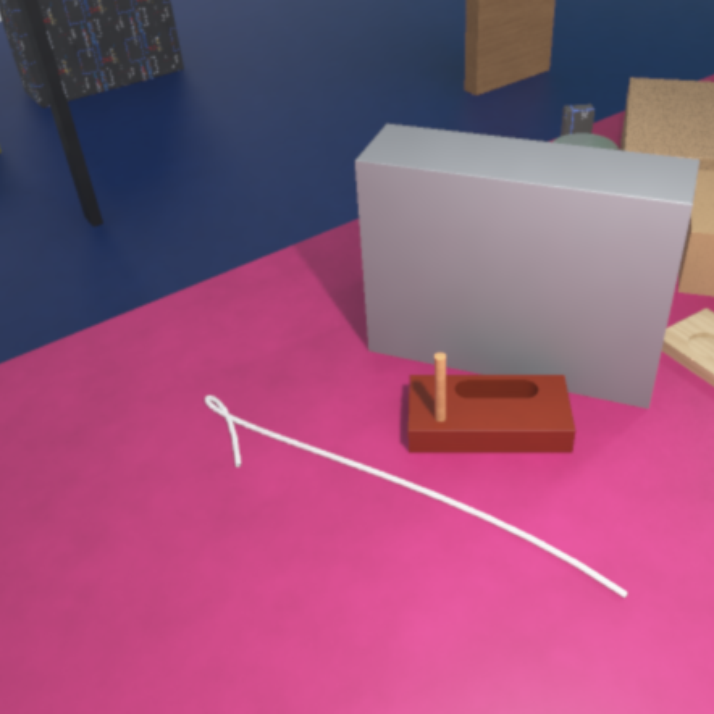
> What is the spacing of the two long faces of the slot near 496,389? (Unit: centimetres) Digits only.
2.2
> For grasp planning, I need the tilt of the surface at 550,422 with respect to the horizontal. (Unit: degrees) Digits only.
2
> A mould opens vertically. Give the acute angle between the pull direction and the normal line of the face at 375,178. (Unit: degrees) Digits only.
90
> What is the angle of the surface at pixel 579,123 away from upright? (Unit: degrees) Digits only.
0
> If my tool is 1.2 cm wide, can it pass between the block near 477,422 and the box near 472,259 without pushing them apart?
no
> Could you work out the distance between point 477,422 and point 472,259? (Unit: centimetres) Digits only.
12.9
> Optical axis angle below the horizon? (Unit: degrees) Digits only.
40
